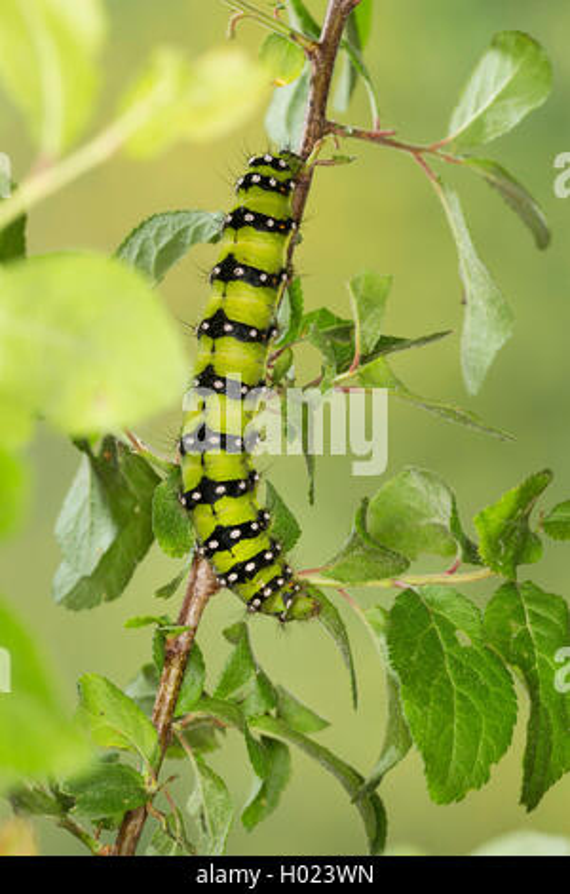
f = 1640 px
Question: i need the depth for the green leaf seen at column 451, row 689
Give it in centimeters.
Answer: 21 centimeters

